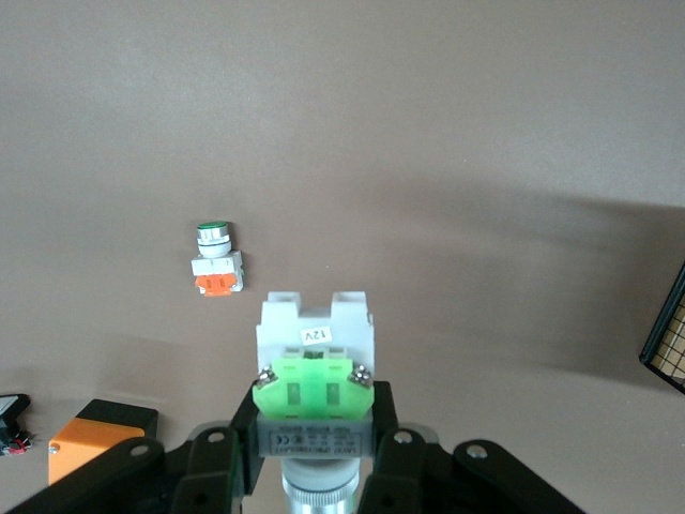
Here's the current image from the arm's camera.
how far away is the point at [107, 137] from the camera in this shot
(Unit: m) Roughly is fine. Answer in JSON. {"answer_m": 0.36}
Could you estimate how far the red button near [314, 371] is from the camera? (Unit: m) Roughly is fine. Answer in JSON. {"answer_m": 0.13}
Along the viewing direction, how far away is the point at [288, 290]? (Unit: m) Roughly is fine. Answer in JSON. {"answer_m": 0.39}
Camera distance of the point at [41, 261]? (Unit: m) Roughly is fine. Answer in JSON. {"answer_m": 0.39}
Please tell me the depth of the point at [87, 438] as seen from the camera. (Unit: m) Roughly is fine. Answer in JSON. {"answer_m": 0.38}
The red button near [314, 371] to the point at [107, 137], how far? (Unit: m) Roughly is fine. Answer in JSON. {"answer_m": 0.33}
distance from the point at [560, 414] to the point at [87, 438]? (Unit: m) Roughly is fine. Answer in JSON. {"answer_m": 0.46}
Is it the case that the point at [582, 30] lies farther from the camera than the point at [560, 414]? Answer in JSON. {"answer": false}
